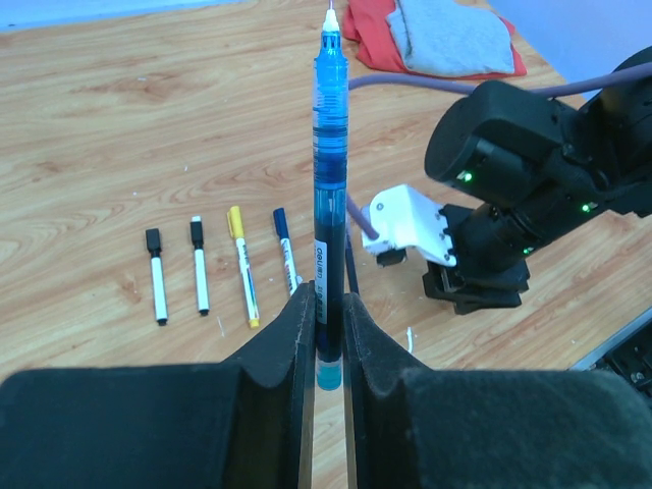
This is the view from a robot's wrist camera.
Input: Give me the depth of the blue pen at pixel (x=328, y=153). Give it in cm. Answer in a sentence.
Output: The blue pen at pixel (x=328, y=153) lies at roughly 10.9 centimetres from the camera.
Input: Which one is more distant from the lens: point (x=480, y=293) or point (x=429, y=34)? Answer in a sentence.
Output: Between point (x=480, y=293) and point (x=429, y=34), the greater distance from the camera belongs to point (x=429, y=34).
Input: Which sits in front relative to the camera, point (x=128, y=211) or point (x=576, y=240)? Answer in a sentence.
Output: Of point (x=128, y=211) and point (x=576, y=240), the lower depth value goes to point (x=128, y=211).
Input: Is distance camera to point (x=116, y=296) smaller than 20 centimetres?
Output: nope
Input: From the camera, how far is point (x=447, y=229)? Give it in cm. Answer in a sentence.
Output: Point (x=447, y=229) is at a depth of 33.8 centimetres.
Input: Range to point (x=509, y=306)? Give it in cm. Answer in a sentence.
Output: Point (x=509, y=306) lies at roughly 36.1 centimetres from the camera.
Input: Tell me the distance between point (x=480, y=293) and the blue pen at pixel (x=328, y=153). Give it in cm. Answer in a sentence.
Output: A string stretched from point (x=480, y=293) to the blue pen at pixel (x=328, y=153) would measure 27.7 centimetres.
